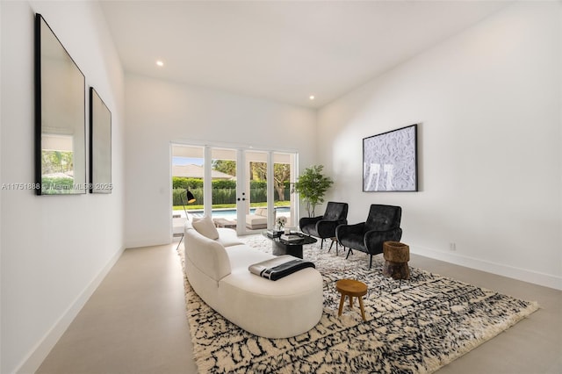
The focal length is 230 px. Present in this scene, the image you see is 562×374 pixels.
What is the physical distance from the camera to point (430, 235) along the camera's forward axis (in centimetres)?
398

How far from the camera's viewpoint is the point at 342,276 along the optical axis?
3.02m

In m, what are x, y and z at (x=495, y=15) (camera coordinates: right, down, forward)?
(2.97, -2.37, 3.21)

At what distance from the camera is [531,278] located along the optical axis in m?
2.89

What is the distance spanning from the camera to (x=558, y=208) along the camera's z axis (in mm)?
2713

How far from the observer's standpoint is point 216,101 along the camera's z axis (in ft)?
18.3

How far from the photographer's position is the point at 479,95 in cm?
339

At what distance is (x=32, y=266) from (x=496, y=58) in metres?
5.43

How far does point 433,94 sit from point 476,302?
3246 millimetres

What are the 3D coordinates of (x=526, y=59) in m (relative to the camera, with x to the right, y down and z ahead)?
(3.13, -1.63, 2.95)

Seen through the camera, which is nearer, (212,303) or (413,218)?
(212,303)

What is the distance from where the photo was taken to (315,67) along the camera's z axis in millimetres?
4594

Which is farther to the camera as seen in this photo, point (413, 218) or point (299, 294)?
point (413, 218)

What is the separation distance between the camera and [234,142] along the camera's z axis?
5770mm

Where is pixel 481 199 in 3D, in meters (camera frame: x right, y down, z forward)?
(2.92, 0.18, 3.37)

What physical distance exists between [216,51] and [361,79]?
10.1 ft

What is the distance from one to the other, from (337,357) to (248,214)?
4.64 m

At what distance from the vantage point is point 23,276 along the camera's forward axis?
4.69 ft

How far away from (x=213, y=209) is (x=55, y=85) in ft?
13.2

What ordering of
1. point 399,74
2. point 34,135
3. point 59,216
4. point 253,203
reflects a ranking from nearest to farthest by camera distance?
1. point 34,135
2. point 59,216
3. point 399,74
4. point 253,203

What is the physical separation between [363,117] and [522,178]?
3003 mm

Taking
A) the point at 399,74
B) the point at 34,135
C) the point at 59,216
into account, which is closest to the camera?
the point at 34,135

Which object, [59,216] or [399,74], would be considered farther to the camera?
[399,74]
